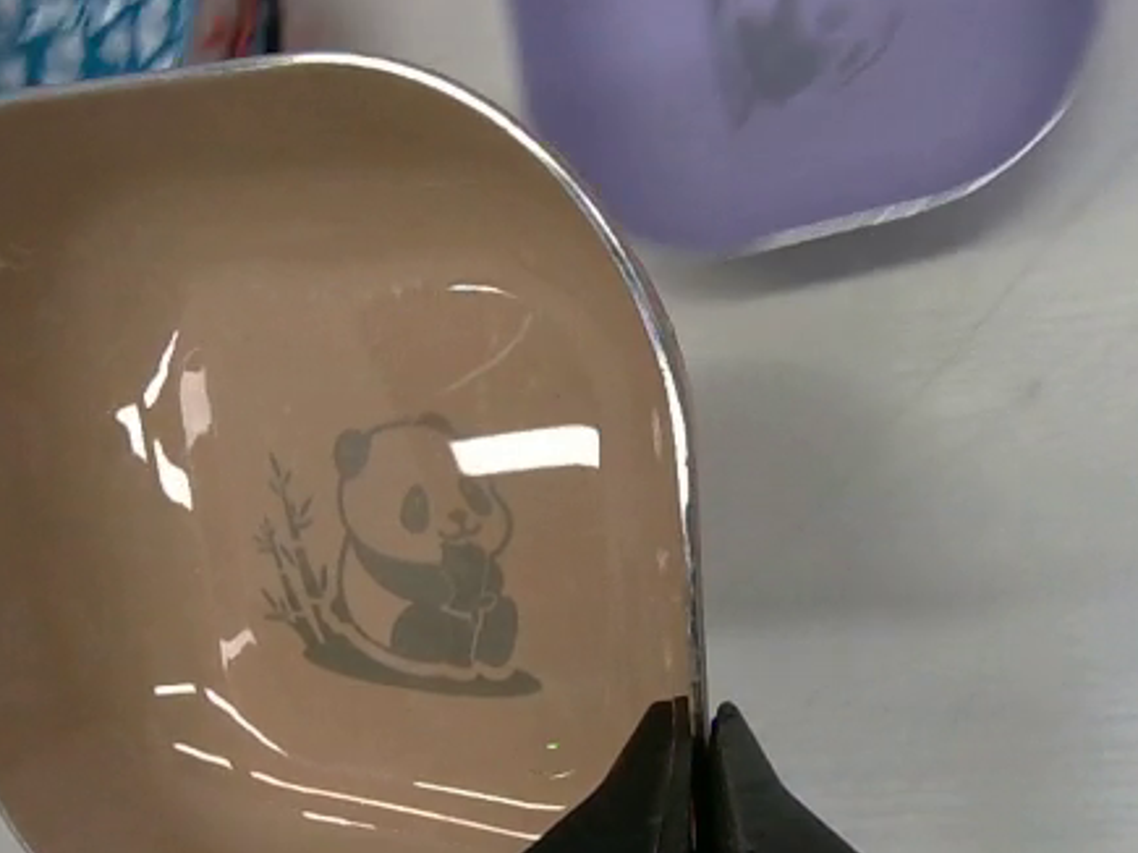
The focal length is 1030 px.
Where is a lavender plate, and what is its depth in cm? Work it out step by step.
Location: (757, 90)
Opposite edges: (527, 92), (1071, 92)
Apparent span = 1071 − 527 = 544 px
True span ≈ 15.1 cm
Distance from the camera = focal length × true span ÷ apparent span = 1030 × 15.1 ÷ 544 = 28.6 cm
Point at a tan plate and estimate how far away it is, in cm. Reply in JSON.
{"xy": [281, 404], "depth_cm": 17.8}
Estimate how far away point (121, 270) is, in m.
0.173
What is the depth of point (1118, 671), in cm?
26.4
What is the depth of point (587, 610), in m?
0.172
